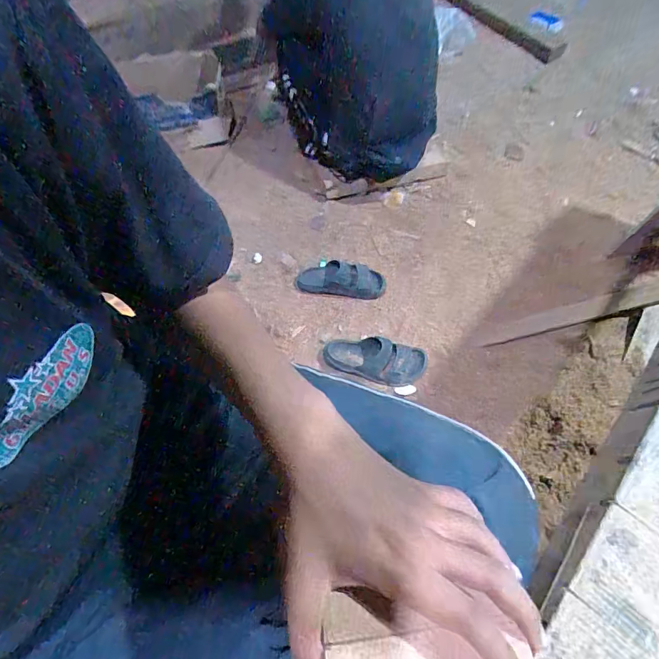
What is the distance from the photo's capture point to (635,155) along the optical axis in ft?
5.374

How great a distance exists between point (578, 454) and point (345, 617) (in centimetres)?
81.3

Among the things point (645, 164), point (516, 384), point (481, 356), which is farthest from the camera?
point (645, 164)

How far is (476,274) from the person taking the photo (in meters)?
1.318

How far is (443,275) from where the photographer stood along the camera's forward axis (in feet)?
4.365

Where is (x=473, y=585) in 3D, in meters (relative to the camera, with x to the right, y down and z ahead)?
(0.082, 0.146, 0.246)

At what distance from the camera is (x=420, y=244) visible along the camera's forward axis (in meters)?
1.375

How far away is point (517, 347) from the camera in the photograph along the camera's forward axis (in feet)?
3.676

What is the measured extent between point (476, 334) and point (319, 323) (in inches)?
17.55

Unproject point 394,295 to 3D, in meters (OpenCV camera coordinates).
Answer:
(0.196, -0.103, 1.308)

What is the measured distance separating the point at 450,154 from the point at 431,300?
60.4cm

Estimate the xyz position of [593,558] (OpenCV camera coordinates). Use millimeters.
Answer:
(202, 176, 331)

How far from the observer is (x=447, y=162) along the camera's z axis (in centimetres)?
152.0

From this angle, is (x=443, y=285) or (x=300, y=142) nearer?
(x=443, y=285)

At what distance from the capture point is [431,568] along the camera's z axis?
237 millimetres

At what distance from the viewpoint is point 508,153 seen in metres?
1.508

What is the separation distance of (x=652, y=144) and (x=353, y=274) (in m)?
1.259

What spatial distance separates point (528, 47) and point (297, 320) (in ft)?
3.882

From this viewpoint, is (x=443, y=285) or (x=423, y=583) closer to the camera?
(x=423, y=583)

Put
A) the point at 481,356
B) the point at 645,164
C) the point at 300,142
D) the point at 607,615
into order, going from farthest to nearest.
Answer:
the point at 645,164
the point at 300,142
the point at 481,356
the point at 607,615

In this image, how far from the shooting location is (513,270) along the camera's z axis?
1285 millimetres

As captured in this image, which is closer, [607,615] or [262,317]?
[607,615]

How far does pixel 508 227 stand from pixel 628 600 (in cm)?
127.3
